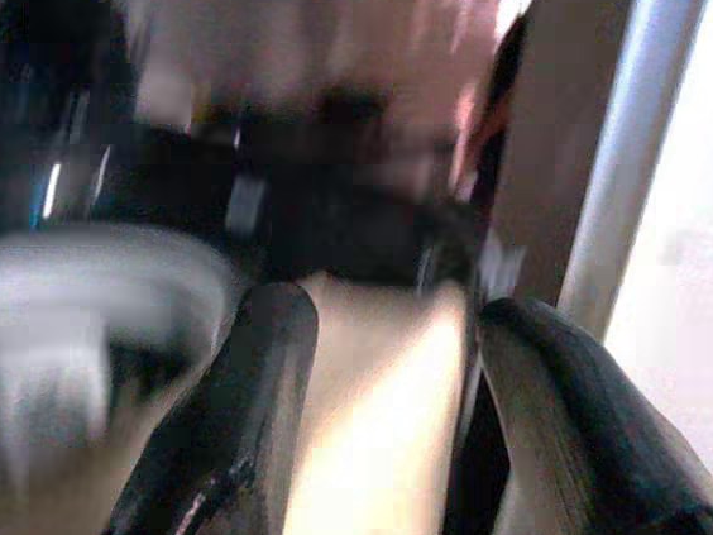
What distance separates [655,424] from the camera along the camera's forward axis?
0.206 ft

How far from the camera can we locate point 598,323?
1.415ft

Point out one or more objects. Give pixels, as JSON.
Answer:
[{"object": "tan cloth", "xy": [373, 405]}]

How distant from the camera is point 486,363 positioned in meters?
0.10

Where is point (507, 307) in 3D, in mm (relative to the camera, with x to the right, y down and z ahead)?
(28, 7, 94)

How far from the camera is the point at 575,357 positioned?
73 millimetres

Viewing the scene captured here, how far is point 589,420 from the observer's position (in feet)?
0.21

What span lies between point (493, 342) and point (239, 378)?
0.05 meters

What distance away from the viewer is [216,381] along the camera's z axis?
0.07 metres

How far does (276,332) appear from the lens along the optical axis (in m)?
0.08

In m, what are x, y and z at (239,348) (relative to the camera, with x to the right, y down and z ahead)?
(-0.017, 0.012, 0.076)

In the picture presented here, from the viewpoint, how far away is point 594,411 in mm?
64
